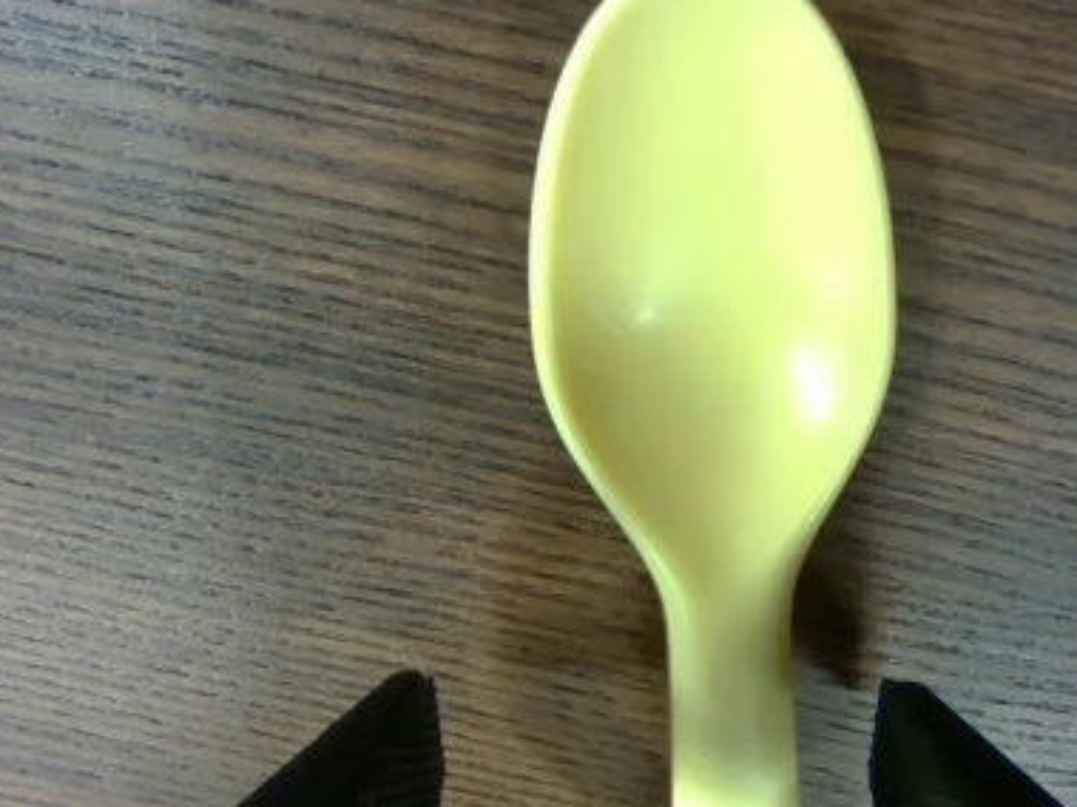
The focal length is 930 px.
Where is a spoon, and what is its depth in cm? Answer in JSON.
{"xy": [709, 220], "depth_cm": 8.3}
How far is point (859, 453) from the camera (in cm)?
9.0
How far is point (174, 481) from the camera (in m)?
0.10
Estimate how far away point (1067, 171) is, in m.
0.09
